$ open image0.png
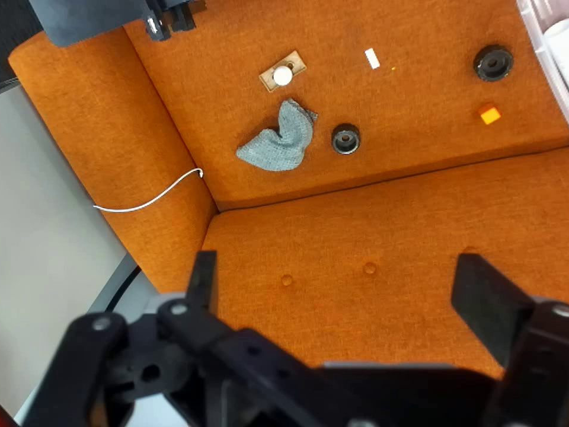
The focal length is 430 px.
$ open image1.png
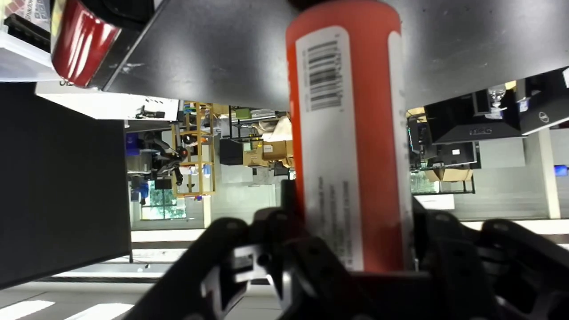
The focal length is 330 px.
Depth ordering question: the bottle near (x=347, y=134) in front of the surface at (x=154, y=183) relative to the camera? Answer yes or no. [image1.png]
Yes.
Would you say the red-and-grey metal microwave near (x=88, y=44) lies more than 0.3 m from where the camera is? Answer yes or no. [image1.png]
No.
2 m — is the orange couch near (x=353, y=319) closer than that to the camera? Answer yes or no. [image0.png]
Yes.
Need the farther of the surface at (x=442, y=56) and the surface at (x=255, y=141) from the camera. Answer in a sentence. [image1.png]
Depth comparison of the surface at (x=442, y=56) and the surface at (x=255, y=141): the farther is the surface at (x=255, y=141).
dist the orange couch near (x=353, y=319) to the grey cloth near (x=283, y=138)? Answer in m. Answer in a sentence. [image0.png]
The real-world distance between the orange couch near (x=353, y=319) and the grey cloth near (x=283, y=138) is approximately 0.391 m.
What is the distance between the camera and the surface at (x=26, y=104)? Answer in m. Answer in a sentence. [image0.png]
From where the picture was taken, the surface at (x=26, y=104) is about 0.928 m away.
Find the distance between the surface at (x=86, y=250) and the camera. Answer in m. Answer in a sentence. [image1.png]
The surface at (x=86, y=250) appears at a camera distance of 1.486 m.
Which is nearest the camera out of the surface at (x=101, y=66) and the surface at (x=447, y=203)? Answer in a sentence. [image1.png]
Checking the surface at (x=101, y=66) against the surface at (x=447, y=203), the one with less depth is the surface at (x=101, y=66).
